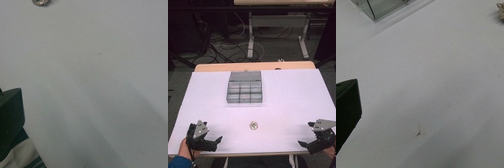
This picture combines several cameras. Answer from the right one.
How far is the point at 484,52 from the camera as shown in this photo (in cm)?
18.2

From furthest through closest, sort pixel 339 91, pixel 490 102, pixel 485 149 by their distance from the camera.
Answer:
pixel 490 102 → pixel 485 149 → pixel 339 91

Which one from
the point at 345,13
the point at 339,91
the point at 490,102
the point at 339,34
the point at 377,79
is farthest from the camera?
the point at 345,13

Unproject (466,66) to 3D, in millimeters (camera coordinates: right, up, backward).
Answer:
(53, 20, -175)

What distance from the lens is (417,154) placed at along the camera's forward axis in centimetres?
13.4

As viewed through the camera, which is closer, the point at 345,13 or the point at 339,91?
the point at 339,91

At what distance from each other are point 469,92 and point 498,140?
5.1 centimetres

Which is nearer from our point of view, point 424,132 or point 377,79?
point 424,132

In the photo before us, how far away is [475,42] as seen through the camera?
7.56 inches

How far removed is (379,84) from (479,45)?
0.418ft

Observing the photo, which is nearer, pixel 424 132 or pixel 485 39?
pixel 424 132

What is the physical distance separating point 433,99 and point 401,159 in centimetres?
6.3

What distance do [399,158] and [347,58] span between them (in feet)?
0.47

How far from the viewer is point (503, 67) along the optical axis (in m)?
0.17

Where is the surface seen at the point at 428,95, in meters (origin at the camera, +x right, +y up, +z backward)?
(0.009, -0.012, -0.162)

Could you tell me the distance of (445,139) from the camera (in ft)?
0.45

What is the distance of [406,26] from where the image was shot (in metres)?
0.22

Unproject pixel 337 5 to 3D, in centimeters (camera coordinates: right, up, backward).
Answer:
(-14.4, 13.8, -27.7)

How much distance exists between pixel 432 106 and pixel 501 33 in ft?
0.43

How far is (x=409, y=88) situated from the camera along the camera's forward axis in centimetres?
17.0

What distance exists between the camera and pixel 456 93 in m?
0.16

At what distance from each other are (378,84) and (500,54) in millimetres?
144

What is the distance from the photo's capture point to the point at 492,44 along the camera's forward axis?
0.19m
